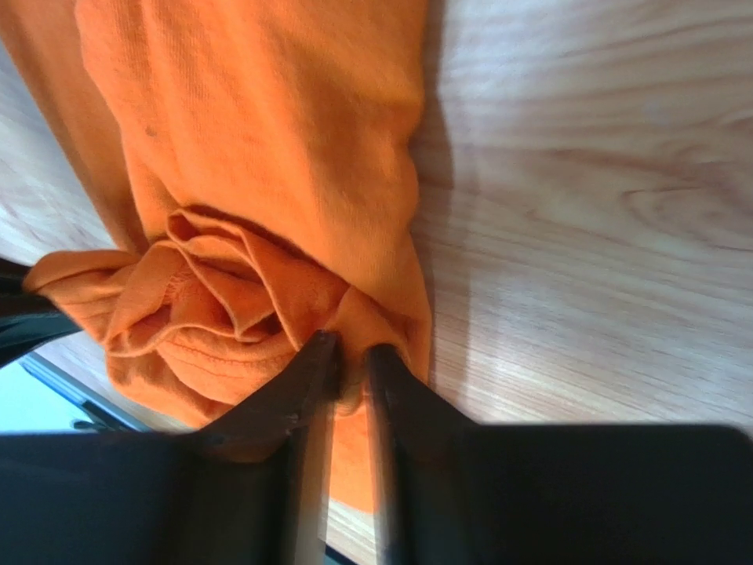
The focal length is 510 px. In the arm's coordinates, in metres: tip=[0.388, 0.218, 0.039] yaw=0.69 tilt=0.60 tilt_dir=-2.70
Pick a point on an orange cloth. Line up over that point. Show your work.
Orange cloth: at (260, 108)
Going straight down, the gripper lands at: (386, 294)
Error right in the image ≈ -0.027 m
Error up in the image ≈ 0.064 m
Image right, in the arm's axes = (cos(yaw), sin(yaw)) = (cos(0.69), sin(0.69)) = (0.771, 0.637)
Image up, in the arm's axes = (-sin(yaw), cos(yaw)) = (-0.637, 0.771)
Move = error right × image right + error up × image up = -0.027 × (0.771, 0.637) + 0.064 × (-0.637, 0.771) = (-0.062, 0.032) m
Goal = tip + move = (0.388, 0.218) + (-0.062, 0.032) = (0.326, 0.250) m
Distance to move = √((-0.062)² + 0.032²) = 0.070 m
Lined up to begin with (within 0.02 m)? 0.070 ≥ 0.02, so no
